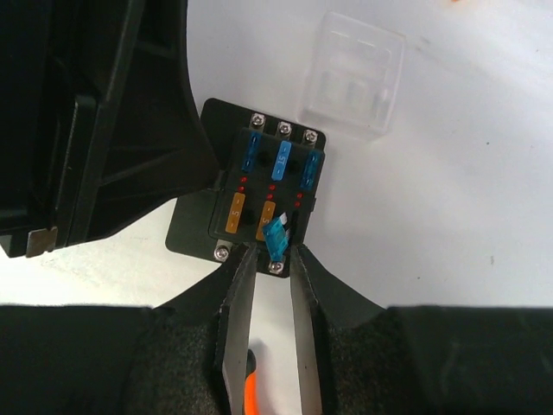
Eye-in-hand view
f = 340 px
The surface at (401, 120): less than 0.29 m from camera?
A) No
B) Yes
B

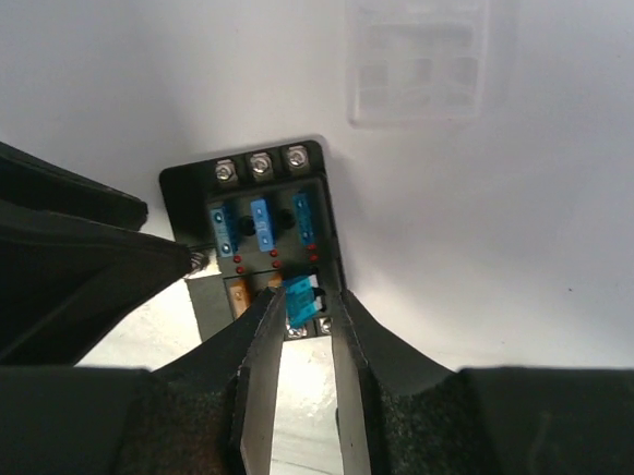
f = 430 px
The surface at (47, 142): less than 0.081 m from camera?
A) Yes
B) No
B

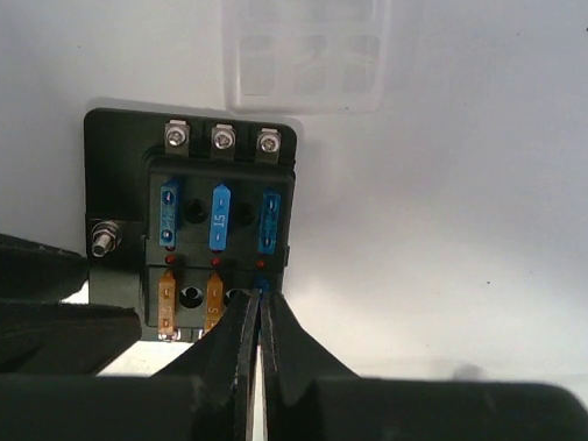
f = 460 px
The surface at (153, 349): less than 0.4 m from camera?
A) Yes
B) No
A

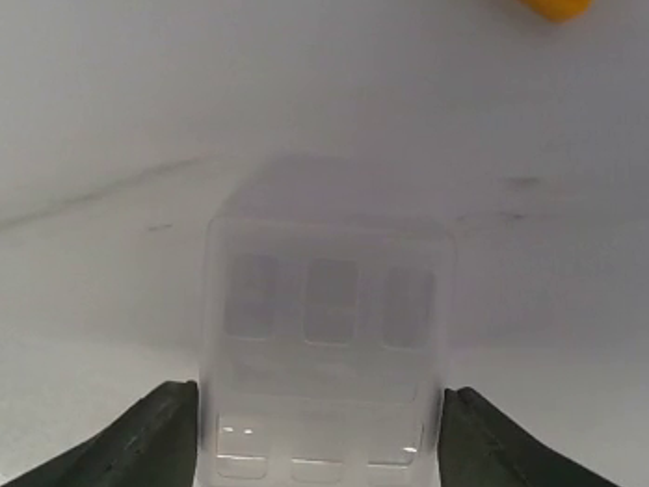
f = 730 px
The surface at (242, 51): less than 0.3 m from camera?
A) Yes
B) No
A

